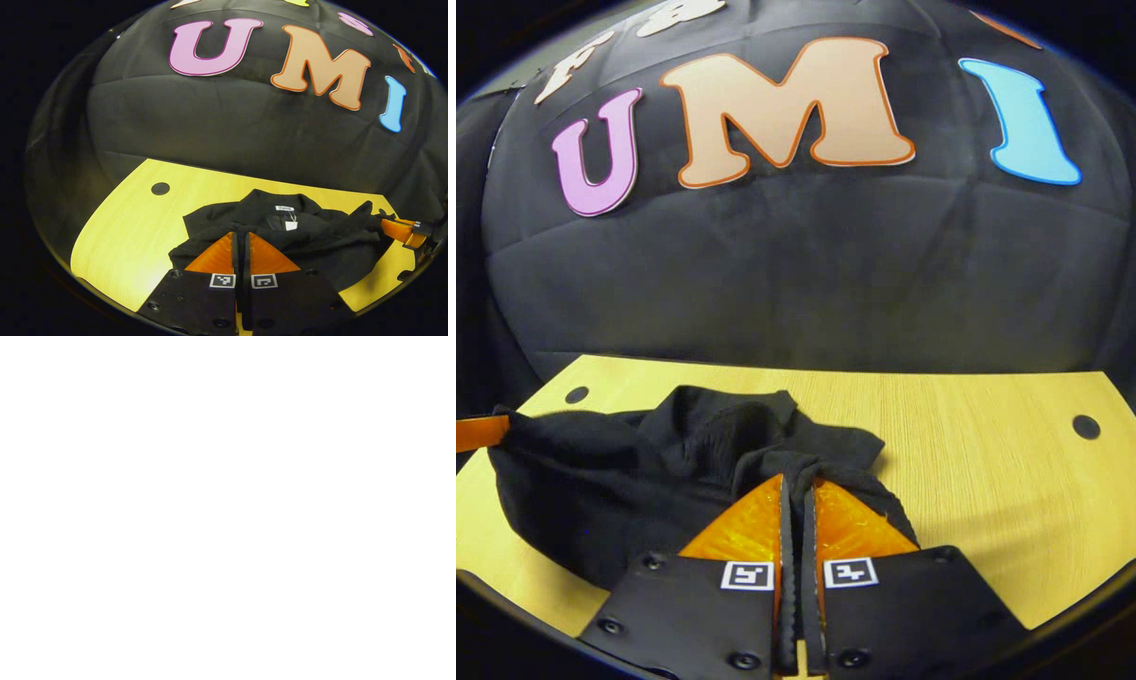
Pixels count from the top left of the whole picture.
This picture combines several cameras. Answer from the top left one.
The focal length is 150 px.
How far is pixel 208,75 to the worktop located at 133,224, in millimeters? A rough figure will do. 473 mm
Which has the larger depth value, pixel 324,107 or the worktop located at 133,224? Pixel 324,107
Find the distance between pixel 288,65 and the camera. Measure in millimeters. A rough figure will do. 298 mm
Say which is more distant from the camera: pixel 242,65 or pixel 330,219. Pixel 242,65
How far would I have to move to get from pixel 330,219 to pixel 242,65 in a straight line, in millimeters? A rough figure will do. 540 mm
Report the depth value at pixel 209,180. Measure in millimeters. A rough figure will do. 408 mm
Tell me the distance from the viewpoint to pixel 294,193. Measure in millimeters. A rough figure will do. 386 mm
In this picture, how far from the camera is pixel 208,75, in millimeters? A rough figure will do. 358 mm
